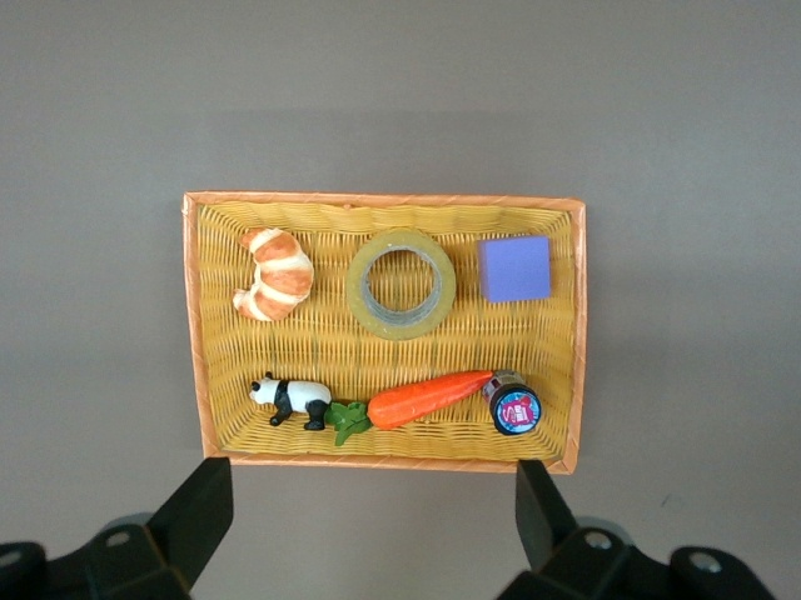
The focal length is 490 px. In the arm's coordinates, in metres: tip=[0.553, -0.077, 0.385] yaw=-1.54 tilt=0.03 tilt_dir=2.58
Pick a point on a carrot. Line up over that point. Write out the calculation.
Carrot: pixel (393, 406)
Spot straight below the gripper: (400, 329)
Offset right in the image ~ -0.010 m
Offset up in the image ~ -0.086 m
Image right, in the arm's axes = (cos(yaw), sin(yaw)) = (cos(-1.54), sin(-1.54)) = (0.031, -1.000)
Image up, in the arm's axes = (-sin(yaw), cos(yaw)) = (1.000, 0.031)
Move = offset right * image right + offset up * image up = -0.010 * (0.031, -1.000) + (-0.086) * (1.000, 0.031) = (-0.086, 0.007) m
New position = tip + move = (0.553, -0.077) + (-0.086, 0.007) = (0.467, -0.070) m
Distance to move = sqrt((-0.086)**2 + 0.007**2) = 0.086 m
Lined up to begin with (within 0.02 m)? 0.086 >= 0.02, so no
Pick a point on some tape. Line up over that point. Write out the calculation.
Tape: pixel (382, 321)
Spot straight below the gripper: (400, 329)
Offset right in the image ~ -0.018 m
Offset up in the image ~ 0.009 m
Image right, in the arm's axes = (cos(yaw), sin(yaw)) = (cos(-1.54), sin(-1.54)) = (0.031, -1.000)
Image up, in the arm's axes = (-sin(yaw), cos(yaw)) = (1.000, 0.031)
Move = offset right * image right + offset up * image up = -0.018 * (0.031, -1.000) + 0.009 * (1.000, 0.031) = (0.008, 0.018) m
New position = tip + move = (0.553, -0.077) + (0.008, 0.018) = (0.561, -0.059) m
Distance to move = sqrt(0.008**2 + 0.018**2) = 0.01970 m
Lined up to begin with (within 0.02 m)? 0.01970 < 0.02, so yes
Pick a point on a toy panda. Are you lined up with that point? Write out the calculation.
Toy panda: pixel (302, 396)
Spot straight below the gripper: (400, 329)
Offset right in the image ~ -0.110 m
Offset up in the image ~ -0.077 m
Image right, in the arm's axes = (cos(yaw), sin(yaw)) = (cos(-1.54), sin(-1.54)) = (0.031, -1.000)
Image up, in the arm's axes = (-sin(yaw), cos(yaw)) = (1.000, 0.031)
Move = offset right * image right + offset up * image up = -0.110 * (0.031, -1.000) + (-0.077) * (1.000, 0.031) = (-0.080, 0.108) m
New position = tip + move = (0.553, -0.077) + (-0.080, 0.108) = (0.473, 0.031) m
Distance to move = sqrt((-0.080)**2 + 0.108**2) = 0.134 m
Lined up (within 0.02 m)? 0.134 >= 0.02, so no
